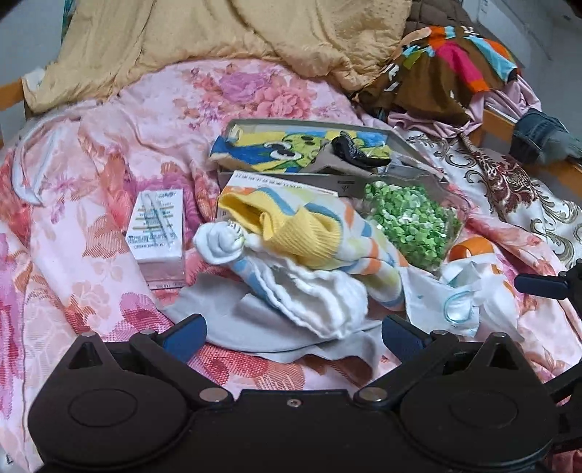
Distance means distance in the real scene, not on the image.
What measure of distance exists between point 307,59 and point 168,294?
2.234 ft

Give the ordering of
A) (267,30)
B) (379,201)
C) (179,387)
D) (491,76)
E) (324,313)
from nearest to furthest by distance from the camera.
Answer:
1. (179,387)
2. (324,313)
3. (379,201)
4. (491,76)
5. (267,30)

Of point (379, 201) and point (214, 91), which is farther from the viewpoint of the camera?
point (214, 91)

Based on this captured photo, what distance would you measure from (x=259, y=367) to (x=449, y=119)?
667mm

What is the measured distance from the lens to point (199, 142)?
0.400 metres

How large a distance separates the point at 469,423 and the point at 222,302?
0.162 m

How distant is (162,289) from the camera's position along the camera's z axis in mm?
207

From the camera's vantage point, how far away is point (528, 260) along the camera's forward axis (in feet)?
0.916

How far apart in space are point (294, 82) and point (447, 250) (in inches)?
23.62

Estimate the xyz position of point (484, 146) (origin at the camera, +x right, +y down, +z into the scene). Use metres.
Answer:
(0.507, -0.278, 0.558)

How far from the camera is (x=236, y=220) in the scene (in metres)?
0.171

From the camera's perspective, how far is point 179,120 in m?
0.483

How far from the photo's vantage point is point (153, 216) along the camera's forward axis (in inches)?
9.05

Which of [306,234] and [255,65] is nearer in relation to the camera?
[306,234]

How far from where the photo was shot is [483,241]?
0.883 ft

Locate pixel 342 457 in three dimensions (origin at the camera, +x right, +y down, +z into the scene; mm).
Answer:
(9, 39, 40)

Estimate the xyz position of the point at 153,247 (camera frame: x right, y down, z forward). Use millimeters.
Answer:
(-114, -3, 199)

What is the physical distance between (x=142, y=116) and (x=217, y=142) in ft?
0.745

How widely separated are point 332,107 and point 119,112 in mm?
512

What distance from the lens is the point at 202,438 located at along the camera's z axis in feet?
0.146

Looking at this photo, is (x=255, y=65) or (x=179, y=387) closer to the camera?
(x=179, y=387)

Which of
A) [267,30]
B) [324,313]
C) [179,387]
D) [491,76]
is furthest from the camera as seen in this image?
[267,30]

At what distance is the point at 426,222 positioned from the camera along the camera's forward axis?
0.288 meters
